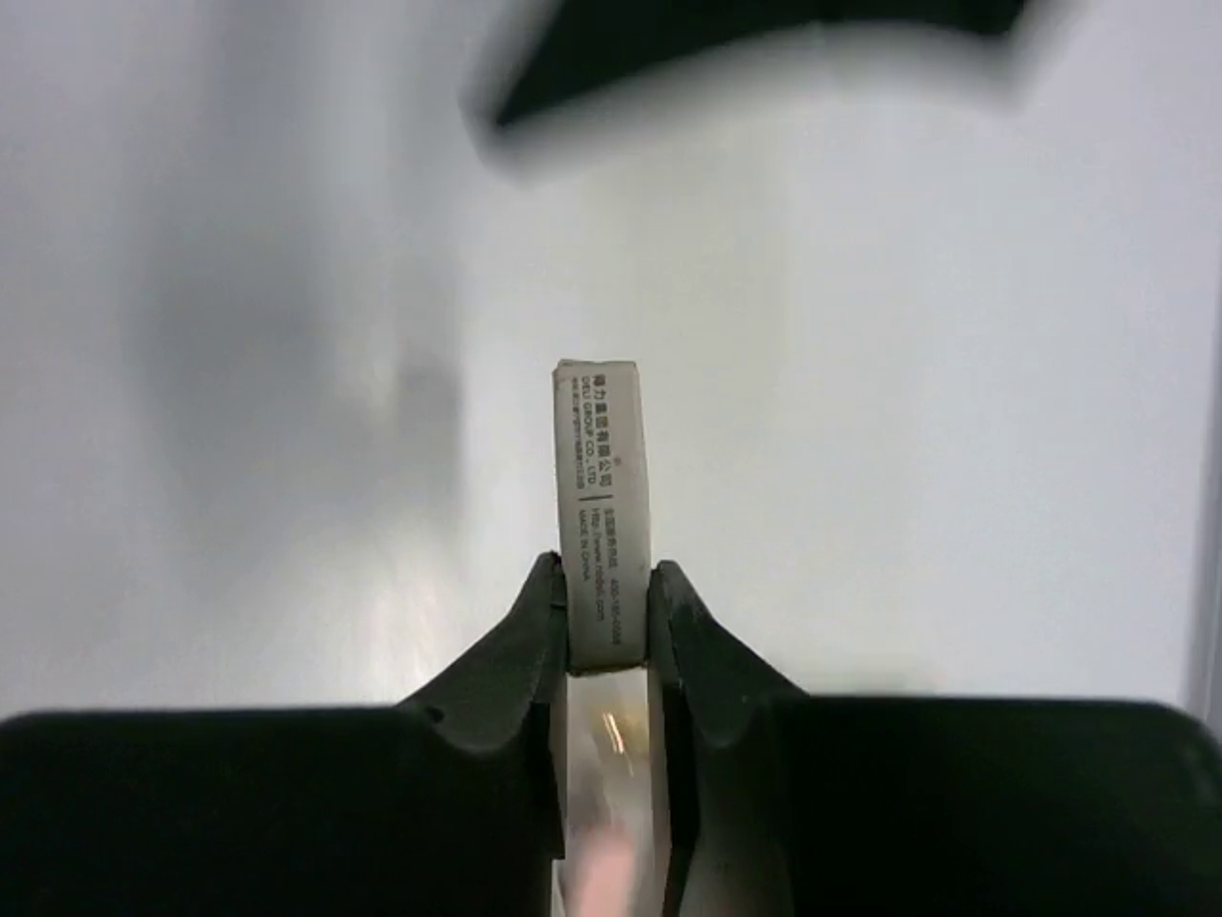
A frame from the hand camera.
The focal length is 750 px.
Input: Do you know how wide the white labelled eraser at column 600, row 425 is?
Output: 1.8 centimeters
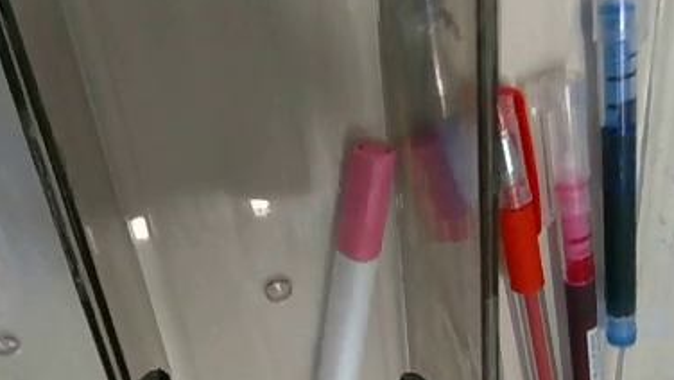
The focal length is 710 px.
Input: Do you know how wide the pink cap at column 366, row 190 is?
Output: 1.3 centimeters
